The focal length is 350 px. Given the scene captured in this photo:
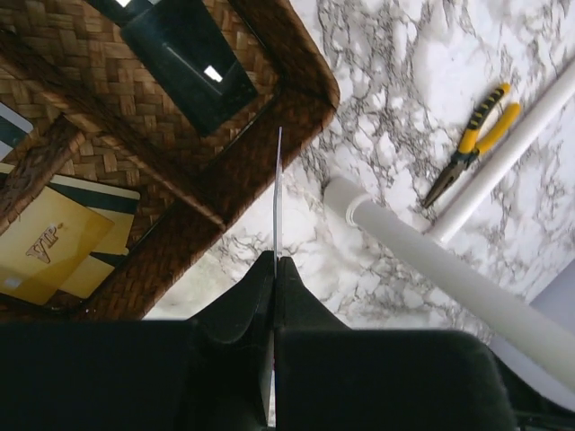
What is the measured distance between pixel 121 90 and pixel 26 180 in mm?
82

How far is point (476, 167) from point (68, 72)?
44.6 cm

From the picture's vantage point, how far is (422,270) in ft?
0.830

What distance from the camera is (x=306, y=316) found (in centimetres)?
8.1

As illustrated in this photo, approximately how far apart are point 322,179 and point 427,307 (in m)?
0.365

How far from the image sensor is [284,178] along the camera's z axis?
0.318 meters

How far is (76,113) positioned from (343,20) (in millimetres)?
212

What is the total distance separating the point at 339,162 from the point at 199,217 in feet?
0.514

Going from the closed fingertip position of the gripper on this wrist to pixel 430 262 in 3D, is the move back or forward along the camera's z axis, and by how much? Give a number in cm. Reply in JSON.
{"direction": "forward", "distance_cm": 9.7}

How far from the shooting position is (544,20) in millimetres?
382

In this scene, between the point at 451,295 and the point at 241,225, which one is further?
the point at 241,225

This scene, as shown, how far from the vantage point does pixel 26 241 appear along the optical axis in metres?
0.234

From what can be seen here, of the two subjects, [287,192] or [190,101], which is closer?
[190,101]

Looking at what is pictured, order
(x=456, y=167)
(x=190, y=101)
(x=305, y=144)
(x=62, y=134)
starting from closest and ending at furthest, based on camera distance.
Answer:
(x=62, y=134) → (x=305, y=144) → (x=190, y=101) → (x=456, y=167)

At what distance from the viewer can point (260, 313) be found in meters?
0.084

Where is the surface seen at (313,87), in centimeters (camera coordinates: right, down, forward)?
(1.5, -8.7, 23.0)

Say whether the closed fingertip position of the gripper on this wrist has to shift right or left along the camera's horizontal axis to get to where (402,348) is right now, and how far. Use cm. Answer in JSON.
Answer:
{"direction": "right", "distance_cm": 1.7}

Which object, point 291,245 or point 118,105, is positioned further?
point 291,245

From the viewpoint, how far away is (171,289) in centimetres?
32.0

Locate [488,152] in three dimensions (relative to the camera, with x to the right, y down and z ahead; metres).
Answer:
(0.253, -0.086, 0.446)

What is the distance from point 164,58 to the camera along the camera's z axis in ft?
0.738

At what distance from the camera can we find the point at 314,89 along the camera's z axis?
0.754ft

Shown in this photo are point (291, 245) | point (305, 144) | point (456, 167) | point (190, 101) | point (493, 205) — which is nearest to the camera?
point (305, 144)

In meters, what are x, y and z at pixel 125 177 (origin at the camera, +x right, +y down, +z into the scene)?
(-0.117, -0.030, 0.249)

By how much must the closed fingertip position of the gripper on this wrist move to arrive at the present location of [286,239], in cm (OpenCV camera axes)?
(0.3, 0.1, 20.8)

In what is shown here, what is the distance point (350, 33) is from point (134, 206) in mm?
216

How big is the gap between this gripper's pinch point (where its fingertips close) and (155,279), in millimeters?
118
